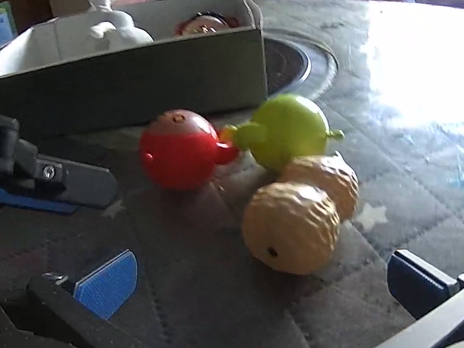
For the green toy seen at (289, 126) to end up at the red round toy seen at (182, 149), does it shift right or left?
left
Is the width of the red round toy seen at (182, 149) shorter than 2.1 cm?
No.
